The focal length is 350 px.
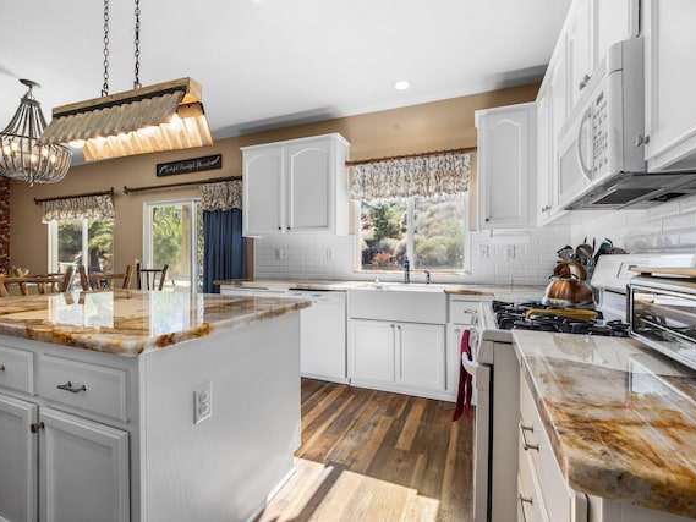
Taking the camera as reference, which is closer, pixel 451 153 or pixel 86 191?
pixel 451 153

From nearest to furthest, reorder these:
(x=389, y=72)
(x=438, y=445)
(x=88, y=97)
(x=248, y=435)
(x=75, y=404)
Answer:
(x=75, y=404), (x=248, y=435), (x=438, y=445), (x=389, y=72), (x=88, y=97)

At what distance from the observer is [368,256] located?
12.0ft

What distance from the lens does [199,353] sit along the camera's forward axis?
1.21m

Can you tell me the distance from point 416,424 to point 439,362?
0.52 m

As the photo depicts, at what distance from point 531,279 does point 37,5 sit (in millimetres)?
3906

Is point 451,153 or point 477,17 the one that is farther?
point 451,153

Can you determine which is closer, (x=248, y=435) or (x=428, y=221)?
(x=248, y=435)

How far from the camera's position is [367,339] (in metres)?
2.89

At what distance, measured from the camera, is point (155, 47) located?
2.53 m

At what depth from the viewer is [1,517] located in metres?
1.30

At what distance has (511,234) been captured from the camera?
9.91 feet

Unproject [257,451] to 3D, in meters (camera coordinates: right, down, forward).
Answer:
(-0.39, 0.82, 1.51)

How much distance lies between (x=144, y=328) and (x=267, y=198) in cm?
273

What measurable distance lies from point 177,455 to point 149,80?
304 centimetres

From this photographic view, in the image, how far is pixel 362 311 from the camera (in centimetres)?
290

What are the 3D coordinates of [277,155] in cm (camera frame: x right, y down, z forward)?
(-72, -107, 359)

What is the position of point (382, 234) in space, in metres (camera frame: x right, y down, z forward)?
(0.35, -0.28, 3.59)

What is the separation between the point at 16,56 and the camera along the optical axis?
2669 millimetres

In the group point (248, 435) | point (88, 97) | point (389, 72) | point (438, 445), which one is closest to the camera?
point (248, 435)

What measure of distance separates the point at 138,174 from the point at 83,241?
5.34 ft

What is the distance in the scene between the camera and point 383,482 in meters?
1.74

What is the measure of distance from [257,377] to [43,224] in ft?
21.1
